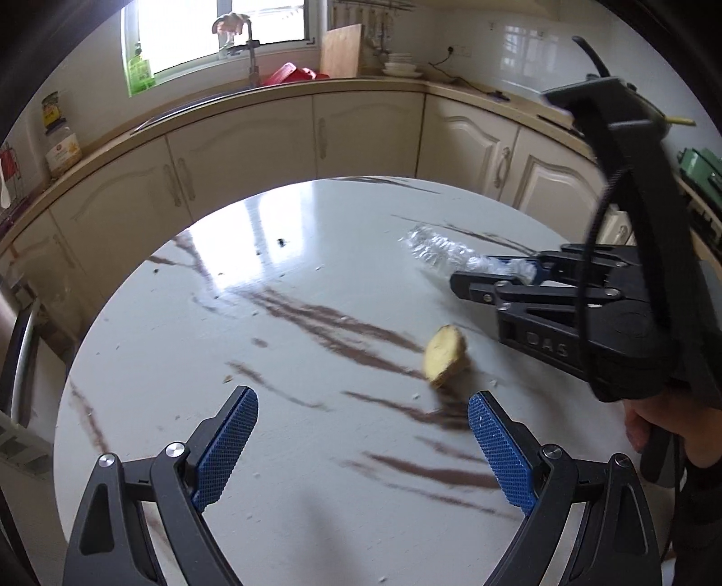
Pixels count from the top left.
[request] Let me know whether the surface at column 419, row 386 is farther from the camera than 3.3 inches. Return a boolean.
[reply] true
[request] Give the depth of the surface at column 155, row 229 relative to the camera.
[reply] 24.8 inches
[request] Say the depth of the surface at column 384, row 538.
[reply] 4.2 inches
